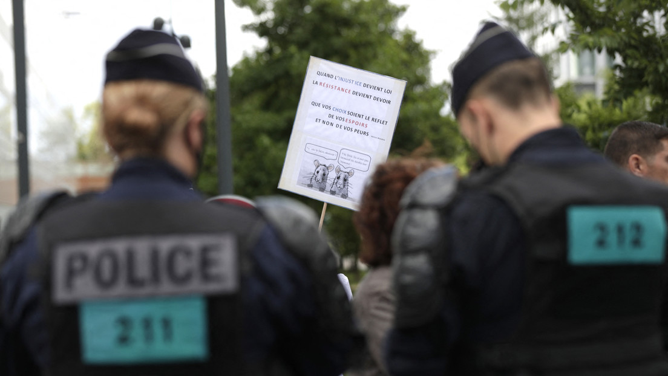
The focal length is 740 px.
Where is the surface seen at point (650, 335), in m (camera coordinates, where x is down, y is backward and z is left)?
(0.37, -1.85, -0.79)

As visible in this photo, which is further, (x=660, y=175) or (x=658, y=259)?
(x=660, y=175)

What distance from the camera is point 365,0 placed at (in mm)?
21438

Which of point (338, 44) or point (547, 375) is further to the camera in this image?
point (338, 44)

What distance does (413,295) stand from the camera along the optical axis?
175 cm

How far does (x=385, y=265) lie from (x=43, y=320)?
1.20 metres

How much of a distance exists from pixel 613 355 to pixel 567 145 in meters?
0.53

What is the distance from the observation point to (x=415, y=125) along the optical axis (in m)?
21.9

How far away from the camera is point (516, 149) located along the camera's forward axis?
191cm

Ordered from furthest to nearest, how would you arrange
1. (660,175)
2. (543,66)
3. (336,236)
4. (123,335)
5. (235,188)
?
(336,236) → (235,188) → (660,175) → (543,66) → (123,335)

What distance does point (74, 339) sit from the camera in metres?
1.67

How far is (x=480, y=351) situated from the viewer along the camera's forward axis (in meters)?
1.80

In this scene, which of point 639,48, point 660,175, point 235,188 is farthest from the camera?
point 235,188

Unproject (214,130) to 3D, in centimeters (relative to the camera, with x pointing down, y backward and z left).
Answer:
(-175, -2259, 366)

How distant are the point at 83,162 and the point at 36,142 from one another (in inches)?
458

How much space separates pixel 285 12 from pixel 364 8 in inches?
90.1

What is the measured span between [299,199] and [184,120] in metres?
18.0

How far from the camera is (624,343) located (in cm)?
179

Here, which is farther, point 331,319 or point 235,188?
point 235,188

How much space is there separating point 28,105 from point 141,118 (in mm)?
7456

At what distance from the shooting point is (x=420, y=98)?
25203 mm

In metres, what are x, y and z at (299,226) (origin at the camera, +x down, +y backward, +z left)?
(0.09, -1.77, 0.08)

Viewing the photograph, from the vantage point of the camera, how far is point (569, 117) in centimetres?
762
